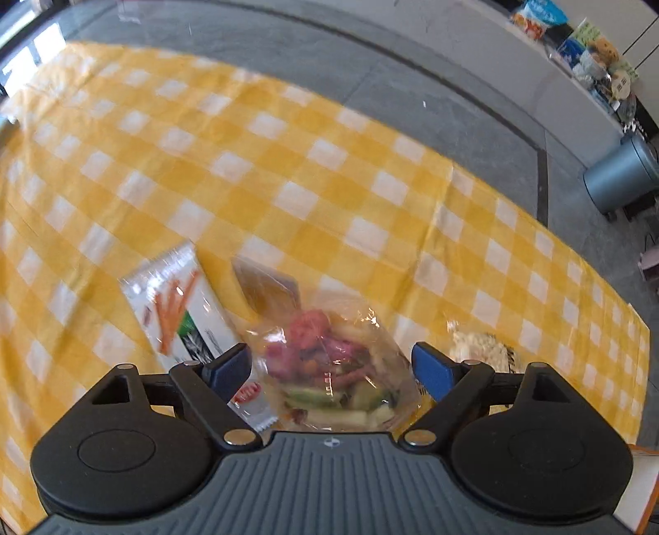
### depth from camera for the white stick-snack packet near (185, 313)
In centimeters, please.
Maybe 16.7 centimetres.

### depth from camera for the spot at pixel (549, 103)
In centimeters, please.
Maybe 93.9 centimetres.

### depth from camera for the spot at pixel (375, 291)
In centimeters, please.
Maybe 22.0 centimetres.

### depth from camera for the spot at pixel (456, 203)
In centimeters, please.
Maybe 25.9 centimetres.

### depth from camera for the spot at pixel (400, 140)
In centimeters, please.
Maybe 26.6 centimetres.

